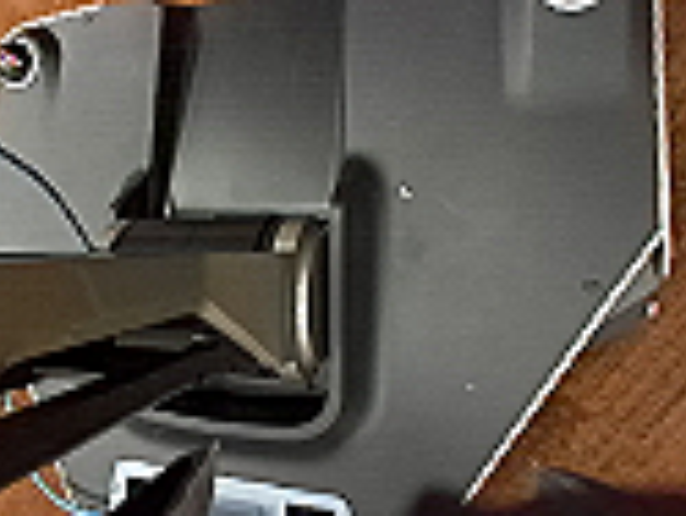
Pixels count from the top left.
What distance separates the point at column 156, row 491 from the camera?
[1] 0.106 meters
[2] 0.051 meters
[1] 0.106 meters
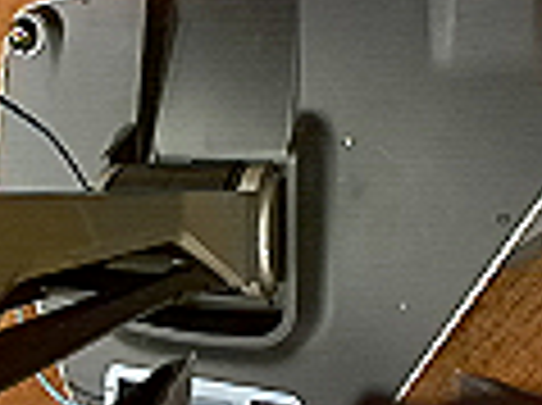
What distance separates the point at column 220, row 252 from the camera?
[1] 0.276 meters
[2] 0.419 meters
[1] 0.276 meters
